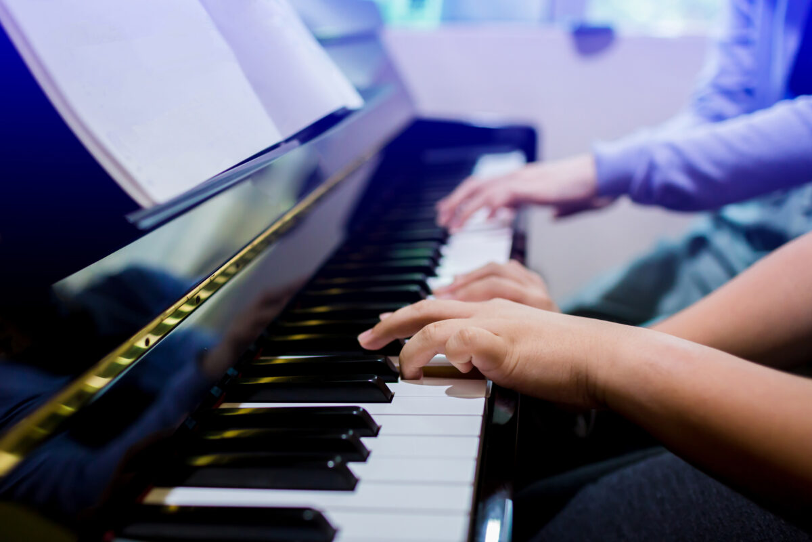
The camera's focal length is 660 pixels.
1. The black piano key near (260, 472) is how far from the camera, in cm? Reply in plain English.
Relative to the camera, the black piano key near (260, 472) sits at a depth of 31.3 cm.
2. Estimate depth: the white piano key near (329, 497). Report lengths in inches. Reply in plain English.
The white piano key near (329, 497) is at a depth of 11.9 in.
